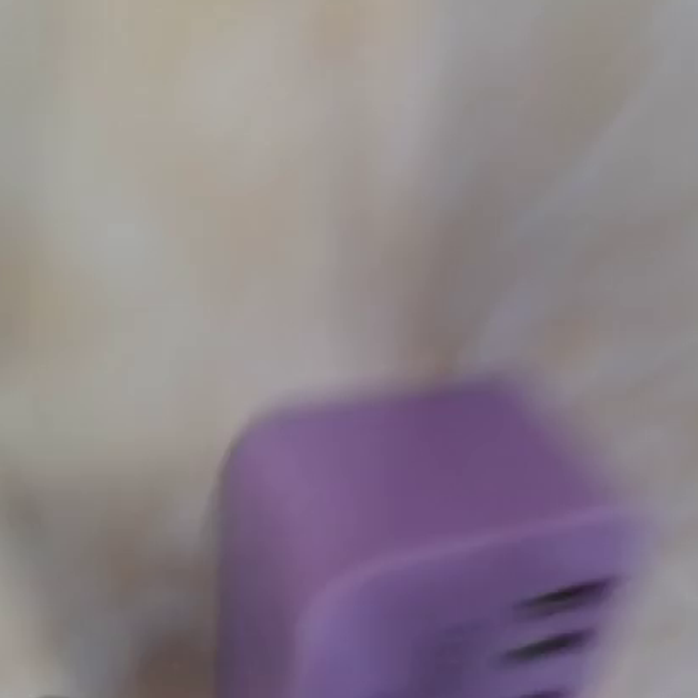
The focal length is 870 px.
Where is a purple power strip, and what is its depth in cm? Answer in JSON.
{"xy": [422, 552], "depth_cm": 9.7}
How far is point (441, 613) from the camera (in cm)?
10.2
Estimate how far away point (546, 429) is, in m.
0.12
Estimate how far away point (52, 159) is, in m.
0.09
